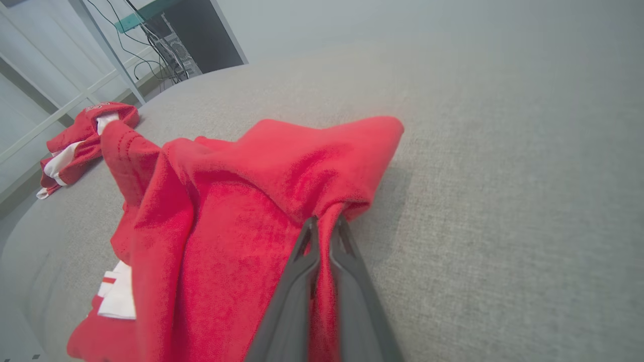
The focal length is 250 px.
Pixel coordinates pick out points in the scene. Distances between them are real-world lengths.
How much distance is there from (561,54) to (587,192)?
0.446ft

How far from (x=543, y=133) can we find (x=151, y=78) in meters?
2.846

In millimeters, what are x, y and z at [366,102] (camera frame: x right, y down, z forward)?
(37, -84, 209)

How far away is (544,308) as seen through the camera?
91 millimetres

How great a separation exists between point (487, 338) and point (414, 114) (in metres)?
0.143

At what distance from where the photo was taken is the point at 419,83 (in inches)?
7.96

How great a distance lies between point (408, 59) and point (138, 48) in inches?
113.89

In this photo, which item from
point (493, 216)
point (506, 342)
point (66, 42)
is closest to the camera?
point (506, 342)

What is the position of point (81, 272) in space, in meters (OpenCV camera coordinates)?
(-0.219, 0.063, 0.219)

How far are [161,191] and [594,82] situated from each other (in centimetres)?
26.7

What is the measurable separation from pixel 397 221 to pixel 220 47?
1859mm

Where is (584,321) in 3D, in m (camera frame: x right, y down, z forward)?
(0.094, 0.042, 0.085)

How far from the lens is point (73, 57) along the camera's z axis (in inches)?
69.97

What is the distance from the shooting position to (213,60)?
1490 millimetres

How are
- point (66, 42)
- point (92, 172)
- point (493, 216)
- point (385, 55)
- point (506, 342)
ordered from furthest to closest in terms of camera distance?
point (66, 42)
point (92, 172)
point (385, 55)
point (493, 216)
point (506, 342)

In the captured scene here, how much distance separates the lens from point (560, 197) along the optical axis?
111 millimetres

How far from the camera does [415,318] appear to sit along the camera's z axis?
0.105 metres

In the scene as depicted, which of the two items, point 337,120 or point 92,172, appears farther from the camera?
point 92,172

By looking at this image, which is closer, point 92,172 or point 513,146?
point 513,146

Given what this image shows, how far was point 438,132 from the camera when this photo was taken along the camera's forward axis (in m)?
0.160

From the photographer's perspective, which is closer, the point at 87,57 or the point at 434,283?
the point at 434,283

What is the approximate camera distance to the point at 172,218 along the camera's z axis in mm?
137

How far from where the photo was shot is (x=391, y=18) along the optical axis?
558 millimetres
